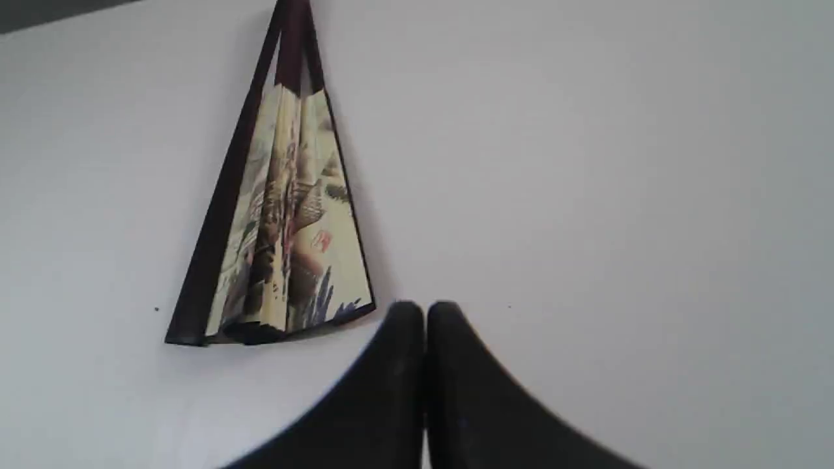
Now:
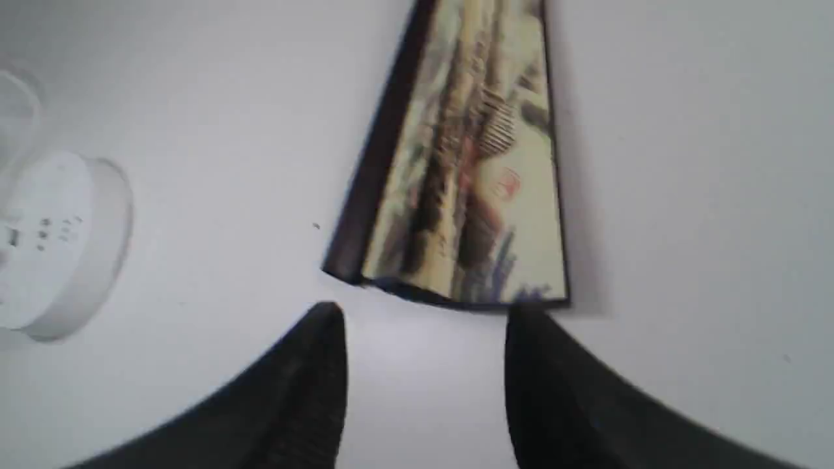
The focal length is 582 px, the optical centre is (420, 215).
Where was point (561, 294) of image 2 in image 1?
[368, 301]
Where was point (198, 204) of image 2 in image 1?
[22, 316]
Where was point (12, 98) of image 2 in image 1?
out of view
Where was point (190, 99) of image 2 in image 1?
[2, 225]
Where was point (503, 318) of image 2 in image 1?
[331, 336]
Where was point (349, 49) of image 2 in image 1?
[168, 162]
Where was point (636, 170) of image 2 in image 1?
[405, 213]
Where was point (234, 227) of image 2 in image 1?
[66, 326]
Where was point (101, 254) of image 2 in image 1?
out of view
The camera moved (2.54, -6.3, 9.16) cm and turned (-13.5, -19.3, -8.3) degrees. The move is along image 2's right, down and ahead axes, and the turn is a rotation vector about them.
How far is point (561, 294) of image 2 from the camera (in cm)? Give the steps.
In image 1: (368, 301)
Lens distortion: small
Corrected for the turn = (368, 301) rotated by (13.5, 19.3, 8.3) degrees = (565, 169)
Shift in y = 169 − 294 = -125 px
Pixels from centre = 169 − 215 = -46 px
Depth = (focal length × move down − pixels from centre × move ahead) ÷ shift = (582 × (-6.3) − (-46) × 9.16) ÷ (-125) = (-3666.6 − (-421.36)) ÷ (-125) = -3245.24 ÷ (-125) = 26.0 cm
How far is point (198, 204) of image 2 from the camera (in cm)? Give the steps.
In image 1: (22, 316)
Lens distortion: small
Corrected for the turn = (22, 316) rotated by (13.5, 19.3, 8.3) degrees = (265, 136)
Shift in y = 136 − 204 = -68 px
Pixels from centre = 136 − 215 = -79 px
Depth = (focal length × move down − pixels from centre × move ahead) ÷ shift = (582 × (-6.3) − (-79) × 9.16) ÷ (-68) = (-3666.6 − (-723.64)) ÷ (-68) = -2942.96 ÷ (-68) = 43.3 cm
